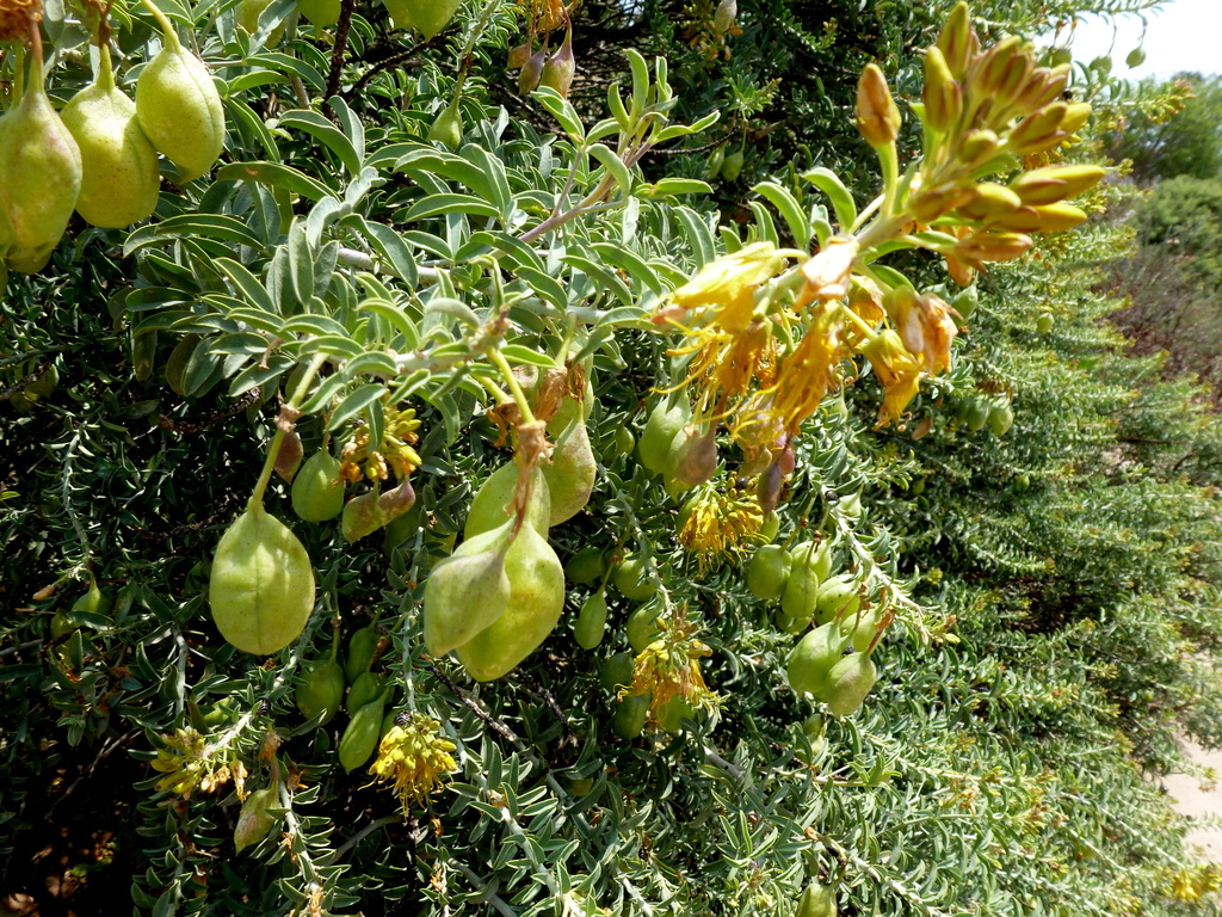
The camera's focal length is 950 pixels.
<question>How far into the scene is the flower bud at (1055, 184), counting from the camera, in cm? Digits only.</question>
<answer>15.4</answer>
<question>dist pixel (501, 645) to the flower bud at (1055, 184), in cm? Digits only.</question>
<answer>12.7</answer>
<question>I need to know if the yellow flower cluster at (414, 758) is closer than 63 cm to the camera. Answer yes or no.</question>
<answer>yes</answer>
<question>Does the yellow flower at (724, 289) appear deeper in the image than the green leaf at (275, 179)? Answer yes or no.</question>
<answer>no</answer>
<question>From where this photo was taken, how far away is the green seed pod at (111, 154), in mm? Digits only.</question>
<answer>192</answer>
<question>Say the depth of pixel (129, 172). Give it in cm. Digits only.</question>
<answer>19.4</answer>
